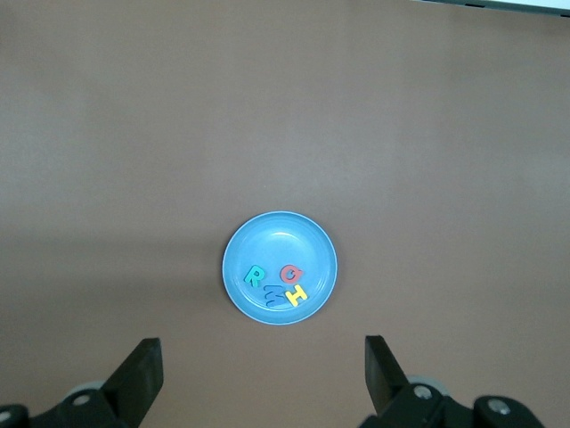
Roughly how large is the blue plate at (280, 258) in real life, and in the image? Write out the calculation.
Physical size ≈ 19.6 cm
Opposite edges: (223, 267), (337, 267)
Apparent size = 337 − 223 = 114 px
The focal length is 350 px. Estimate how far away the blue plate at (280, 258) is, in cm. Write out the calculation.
Depth = focal length × physical size ÷ apparent size = 350 × 19.6 ÷ 114 = 60.2 cm
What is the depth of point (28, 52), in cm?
55.9
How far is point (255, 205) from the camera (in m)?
0.605
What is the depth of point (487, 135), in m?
0.635
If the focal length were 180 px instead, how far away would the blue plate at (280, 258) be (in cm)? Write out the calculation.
Depth = focal length × physical size ÷ apparent size = 180 × 19.6 ÷ 114 = 30.9 cm
